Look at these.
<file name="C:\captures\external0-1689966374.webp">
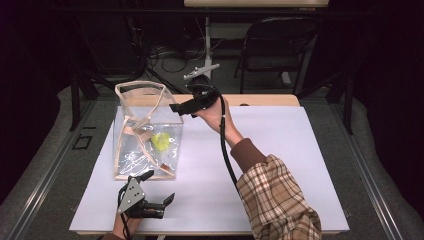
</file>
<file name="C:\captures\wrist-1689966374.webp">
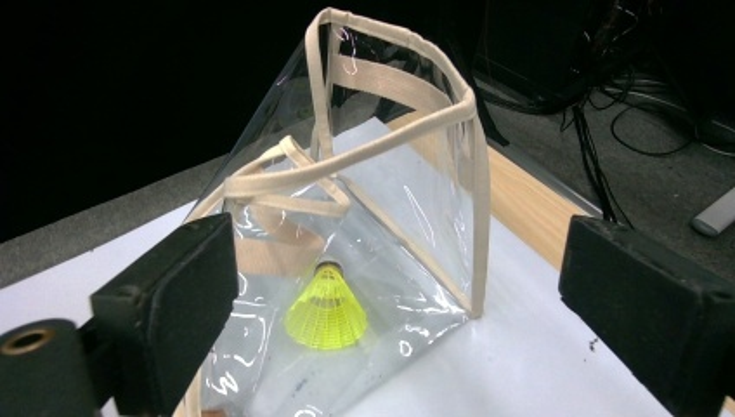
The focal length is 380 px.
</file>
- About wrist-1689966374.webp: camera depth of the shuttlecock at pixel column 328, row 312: 0.303 m
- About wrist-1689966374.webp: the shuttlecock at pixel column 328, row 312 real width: 0.063 m
